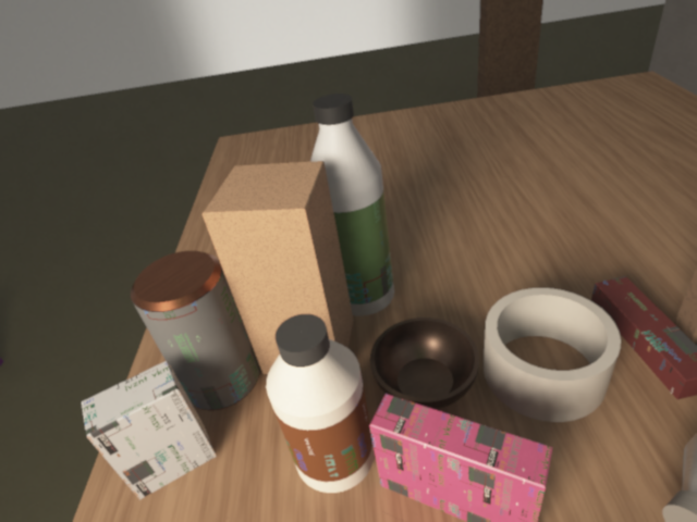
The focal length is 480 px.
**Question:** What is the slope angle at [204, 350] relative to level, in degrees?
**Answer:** 90

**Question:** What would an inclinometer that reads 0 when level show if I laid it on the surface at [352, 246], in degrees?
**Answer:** 90

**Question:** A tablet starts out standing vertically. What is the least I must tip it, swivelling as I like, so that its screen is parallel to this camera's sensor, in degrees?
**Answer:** 38

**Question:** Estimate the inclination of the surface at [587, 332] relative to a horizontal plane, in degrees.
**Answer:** 90

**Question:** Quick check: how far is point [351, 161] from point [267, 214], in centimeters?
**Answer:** 10

